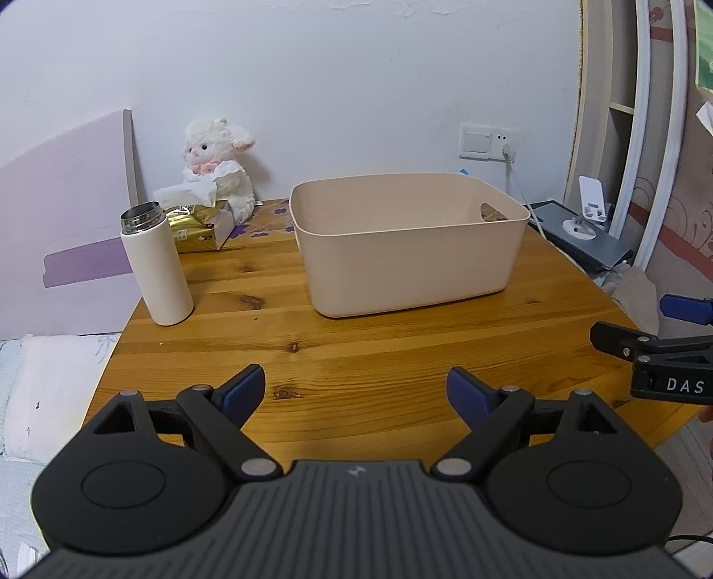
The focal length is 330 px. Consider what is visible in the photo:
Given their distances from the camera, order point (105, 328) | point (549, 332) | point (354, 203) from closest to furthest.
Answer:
1. point (549, 332)
2. point (354, 203)
3. point (105, 328)

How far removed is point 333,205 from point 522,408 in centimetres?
45.4

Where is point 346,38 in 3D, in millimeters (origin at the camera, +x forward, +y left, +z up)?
(560, 24, 538)

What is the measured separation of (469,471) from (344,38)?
2.507 ft

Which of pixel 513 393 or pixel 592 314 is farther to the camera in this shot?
pixel 592 314

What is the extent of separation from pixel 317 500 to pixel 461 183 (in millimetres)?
537

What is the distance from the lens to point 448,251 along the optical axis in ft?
1.16

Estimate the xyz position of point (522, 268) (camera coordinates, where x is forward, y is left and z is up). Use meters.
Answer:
(0.491, -0.267, 0.035)

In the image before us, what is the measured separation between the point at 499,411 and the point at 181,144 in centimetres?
79.0

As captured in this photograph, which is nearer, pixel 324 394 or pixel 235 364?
pixel 324 394

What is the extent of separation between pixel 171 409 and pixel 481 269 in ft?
1.21

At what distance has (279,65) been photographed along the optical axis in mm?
573

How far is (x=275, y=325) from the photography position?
1.276 ft

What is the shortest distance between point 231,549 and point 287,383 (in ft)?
0.95

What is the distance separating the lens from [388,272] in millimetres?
353

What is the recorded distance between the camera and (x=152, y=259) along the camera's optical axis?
1.083 ft

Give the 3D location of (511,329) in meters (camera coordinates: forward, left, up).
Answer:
(0.375, -0.189, -0.049)

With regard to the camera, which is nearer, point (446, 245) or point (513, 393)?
point (513, 393)

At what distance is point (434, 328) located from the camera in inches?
15.03

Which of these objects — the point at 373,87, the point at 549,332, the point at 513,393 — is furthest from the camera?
the point at 373,87

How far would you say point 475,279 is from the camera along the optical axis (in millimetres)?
392

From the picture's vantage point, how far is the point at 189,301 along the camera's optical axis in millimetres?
403

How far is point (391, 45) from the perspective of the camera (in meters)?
0.58
